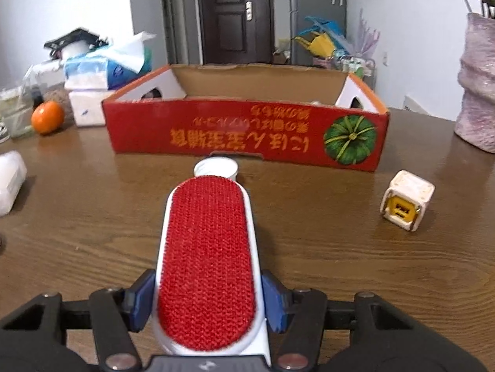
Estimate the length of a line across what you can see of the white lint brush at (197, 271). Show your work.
True size ≈ 4.8 cm
Endpoints: (156, 275), (260, 265)
Size in the image = √((260 − 156)² + (275 − 265)²) = 104 px
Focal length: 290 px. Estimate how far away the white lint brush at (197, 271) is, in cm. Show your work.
Depth = focal length × true size ÷ size in the image = 290 × 4.8 ÷ 104 = 13.4 cm
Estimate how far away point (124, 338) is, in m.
0.07
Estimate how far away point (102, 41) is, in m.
0.48
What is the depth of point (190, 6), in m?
3.57
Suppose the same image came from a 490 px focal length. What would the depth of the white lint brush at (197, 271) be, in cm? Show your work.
Depth = focal length × true size ÷ size in the image = 490 × 4.8 ÷ 104 = 22.6 cm
